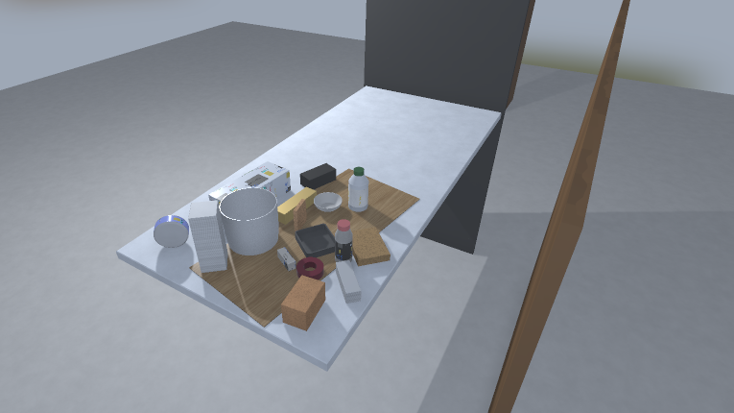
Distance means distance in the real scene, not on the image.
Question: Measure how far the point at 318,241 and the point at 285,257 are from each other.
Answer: 5 in

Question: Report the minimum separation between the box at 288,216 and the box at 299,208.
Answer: 1 in

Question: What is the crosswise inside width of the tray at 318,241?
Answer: 3 in

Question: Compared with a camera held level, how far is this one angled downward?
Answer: 36 degrees

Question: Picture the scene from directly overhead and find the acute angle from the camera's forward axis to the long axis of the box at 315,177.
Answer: 46 degrees

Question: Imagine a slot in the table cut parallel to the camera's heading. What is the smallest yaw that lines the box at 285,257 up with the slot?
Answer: 36 degrees

